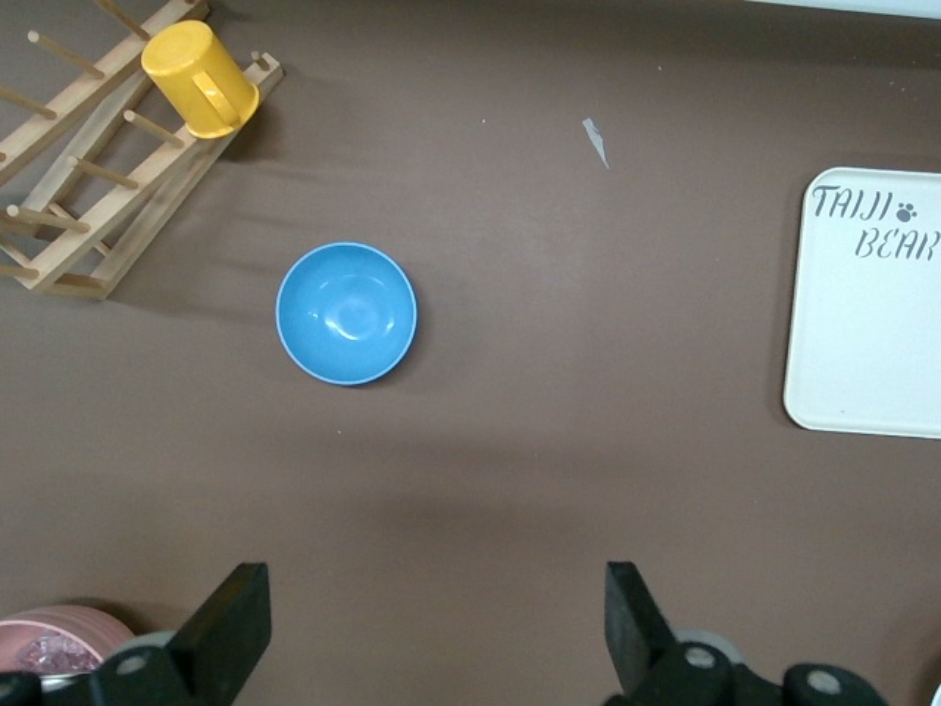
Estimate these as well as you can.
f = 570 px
* **width (the blue bowl):** 5 inches
* **depth to the blue bowl:** 23 inches
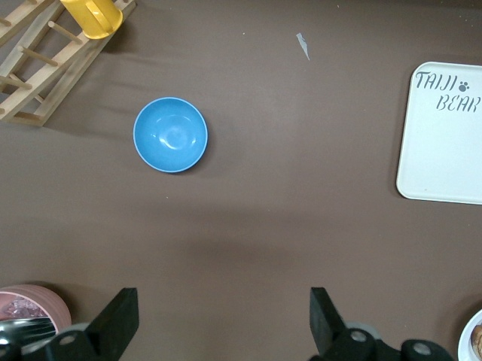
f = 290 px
* **depth to the pink bowl at 47,300:** 22 inches
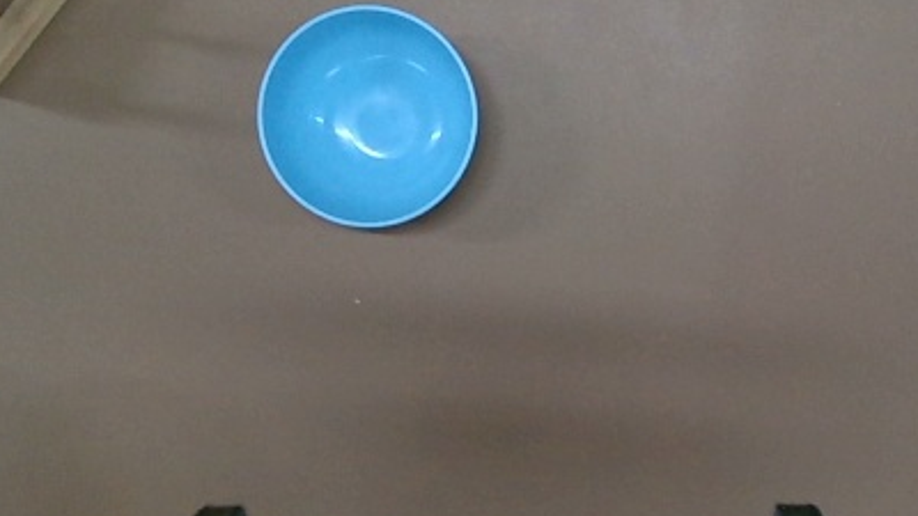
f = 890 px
* **depth to the blue bowl:** 23 inches
